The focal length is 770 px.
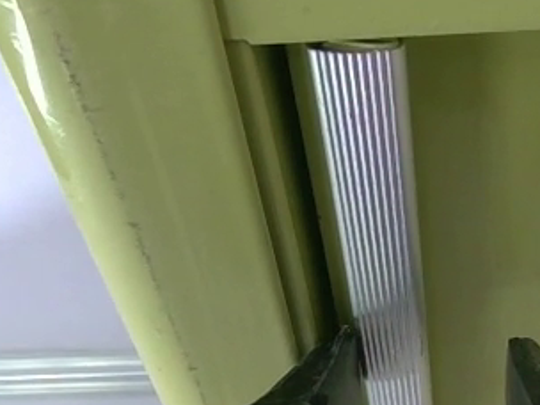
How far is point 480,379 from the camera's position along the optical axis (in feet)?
0.513

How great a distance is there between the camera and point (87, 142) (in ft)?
0.372

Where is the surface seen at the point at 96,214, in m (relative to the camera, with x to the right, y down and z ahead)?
(-0.025, 0.002, 0.122)

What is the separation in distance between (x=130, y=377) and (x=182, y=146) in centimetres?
61.7

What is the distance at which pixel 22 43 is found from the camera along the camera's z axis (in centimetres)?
10.6

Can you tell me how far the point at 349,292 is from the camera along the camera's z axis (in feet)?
0.435

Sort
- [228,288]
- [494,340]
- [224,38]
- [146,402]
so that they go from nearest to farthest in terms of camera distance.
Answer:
1. [224,38]
2. [228,288]
3. [494,340]
4. [146,402]

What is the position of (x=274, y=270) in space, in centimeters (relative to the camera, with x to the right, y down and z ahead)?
(0.1, 1.1, 12.6)

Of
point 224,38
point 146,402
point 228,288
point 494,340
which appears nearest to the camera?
point 224,38

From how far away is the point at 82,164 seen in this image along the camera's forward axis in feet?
0.381

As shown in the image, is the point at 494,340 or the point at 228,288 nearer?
the point at 228,288

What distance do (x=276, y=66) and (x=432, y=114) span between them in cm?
2.7

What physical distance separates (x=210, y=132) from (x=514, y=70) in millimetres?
46

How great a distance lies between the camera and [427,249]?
5.45 inches

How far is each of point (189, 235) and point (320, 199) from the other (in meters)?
0.021

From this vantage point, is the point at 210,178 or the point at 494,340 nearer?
the point at 210,178

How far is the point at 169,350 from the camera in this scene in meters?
0.136

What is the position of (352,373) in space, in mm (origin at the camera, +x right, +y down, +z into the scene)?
(14, 30, 133)

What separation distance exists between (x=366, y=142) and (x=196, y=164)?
0.024 meters

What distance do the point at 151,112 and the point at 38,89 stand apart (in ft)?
0.048

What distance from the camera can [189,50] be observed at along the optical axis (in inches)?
4.05

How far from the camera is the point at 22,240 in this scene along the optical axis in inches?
25.71

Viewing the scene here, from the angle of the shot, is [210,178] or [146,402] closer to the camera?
[210,178]
